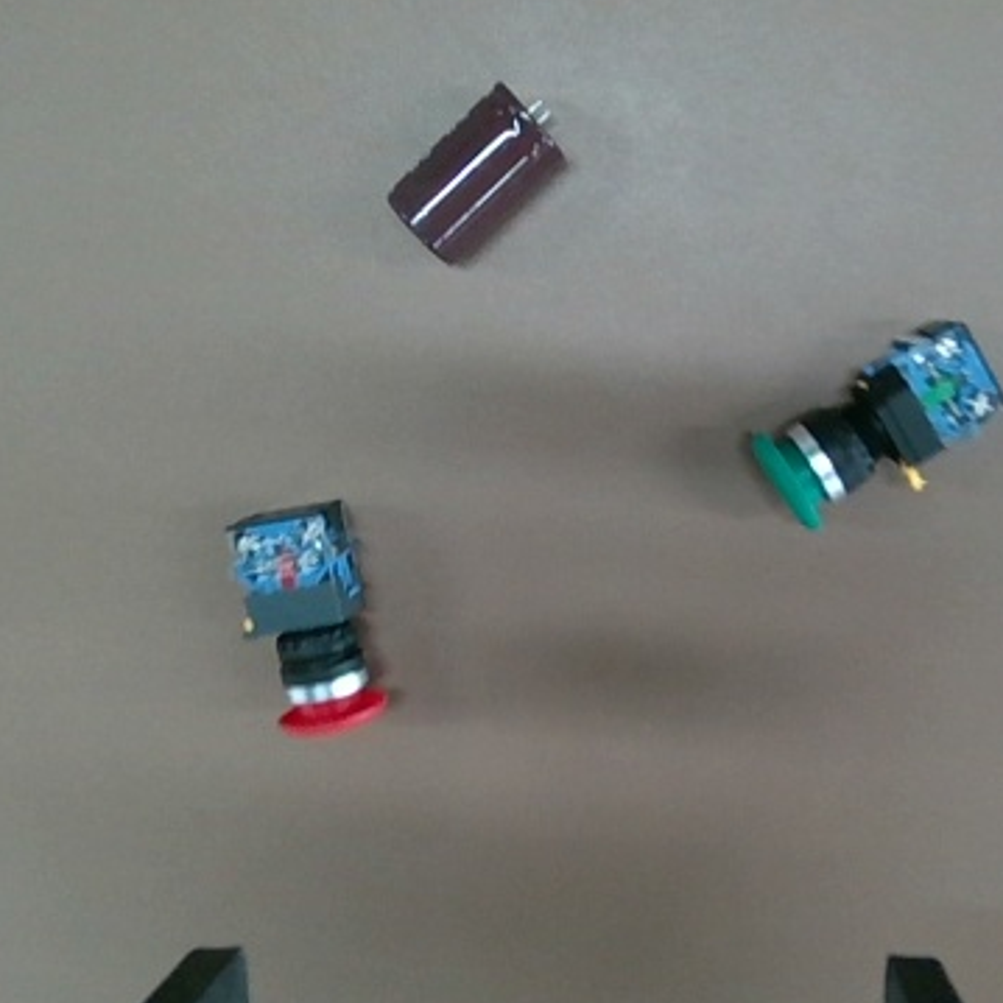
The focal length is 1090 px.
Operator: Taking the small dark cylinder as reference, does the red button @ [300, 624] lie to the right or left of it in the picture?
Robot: Left
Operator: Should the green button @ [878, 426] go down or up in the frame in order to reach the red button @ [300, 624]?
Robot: Down
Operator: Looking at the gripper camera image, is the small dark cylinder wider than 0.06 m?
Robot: Nope
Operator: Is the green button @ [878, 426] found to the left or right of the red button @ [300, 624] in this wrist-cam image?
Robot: Right
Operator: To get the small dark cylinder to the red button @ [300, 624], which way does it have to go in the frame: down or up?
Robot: Down
